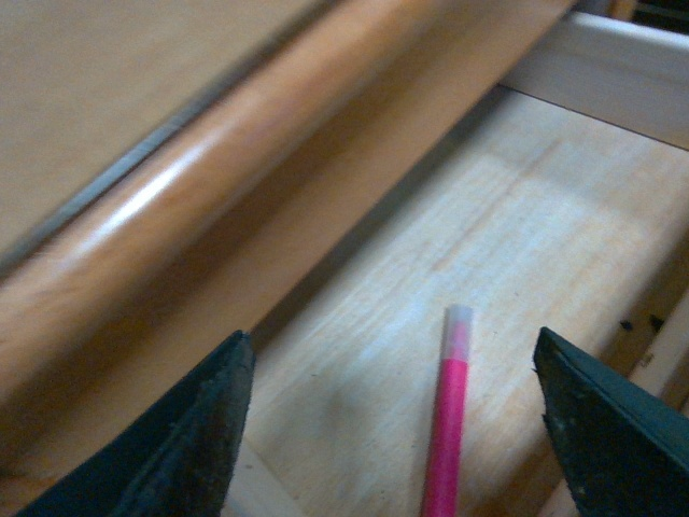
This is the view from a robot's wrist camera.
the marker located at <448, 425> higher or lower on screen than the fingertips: Lower
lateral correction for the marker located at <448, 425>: Right
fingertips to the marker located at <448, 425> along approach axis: 3.2 inches
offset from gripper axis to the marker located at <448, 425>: 1.9 inches right, 4.9 inches down
